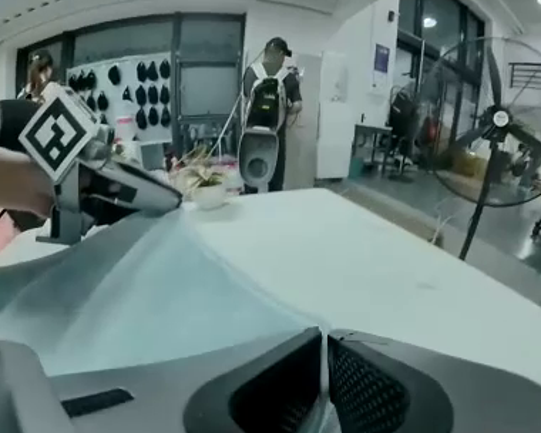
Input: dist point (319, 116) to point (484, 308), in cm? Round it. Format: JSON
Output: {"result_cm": 283}
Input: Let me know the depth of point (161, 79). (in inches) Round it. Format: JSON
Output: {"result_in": 106}
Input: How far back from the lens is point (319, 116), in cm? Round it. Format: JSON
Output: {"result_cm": 257}
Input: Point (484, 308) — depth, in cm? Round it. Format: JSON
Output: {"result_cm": 13}
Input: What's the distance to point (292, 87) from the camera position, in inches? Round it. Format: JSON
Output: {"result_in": 68}
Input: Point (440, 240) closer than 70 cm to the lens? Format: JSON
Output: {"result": false}
